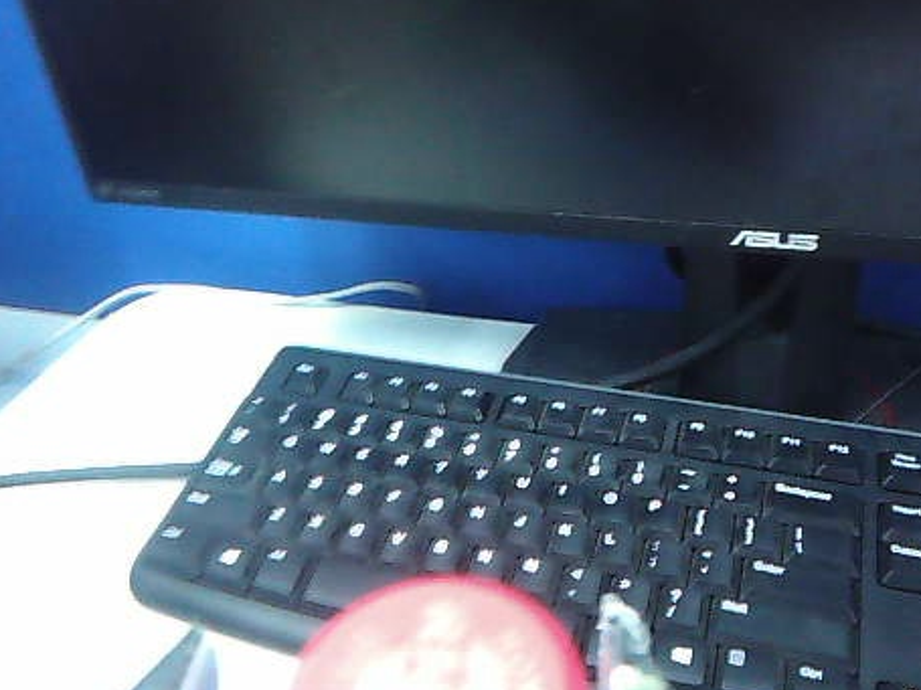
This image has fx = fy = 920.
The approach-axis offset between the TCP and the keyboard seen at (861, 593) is 17 cm.
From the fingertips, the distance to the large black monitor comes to 26 cm.
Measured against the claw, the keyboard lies right.
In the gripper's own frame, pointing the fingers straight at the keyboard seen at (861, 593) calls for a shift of 14 cm to the right and 19 cm down.
